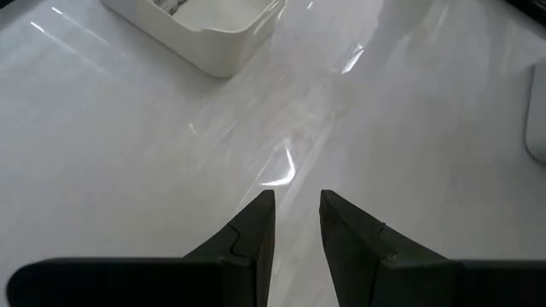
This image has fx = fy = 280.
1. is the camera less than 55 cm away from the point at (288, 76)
Yes
